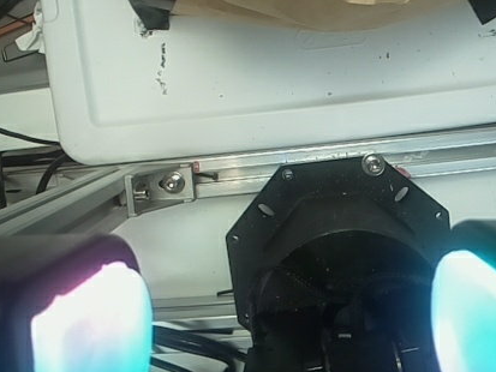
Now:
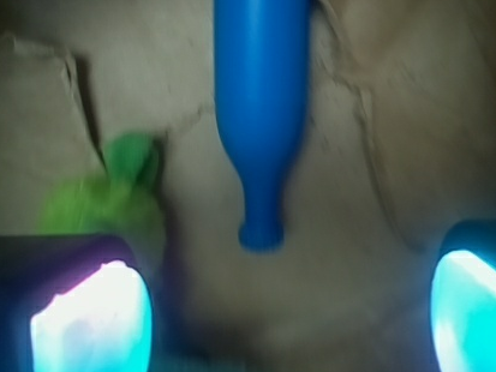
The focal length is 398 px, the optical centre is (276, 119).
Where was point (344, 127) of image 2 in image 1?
out of view
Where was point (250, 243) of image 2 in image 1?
out of view
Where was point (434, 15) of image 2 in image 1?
out of view
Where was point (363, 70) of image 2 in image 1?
out of view
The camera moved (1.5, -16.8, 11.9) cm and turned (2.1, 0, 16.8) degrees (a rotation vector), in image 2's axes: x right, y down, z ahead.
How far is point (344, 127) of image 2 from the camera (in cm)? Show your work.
Same point in image 1: out of view, so can't triangulate
Depth ≈ 15.9 cm
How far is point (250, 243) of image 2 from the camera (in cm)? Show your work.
Same point in image 1: out of view, so can't triangulate
Depth ≈ 14.5 cm
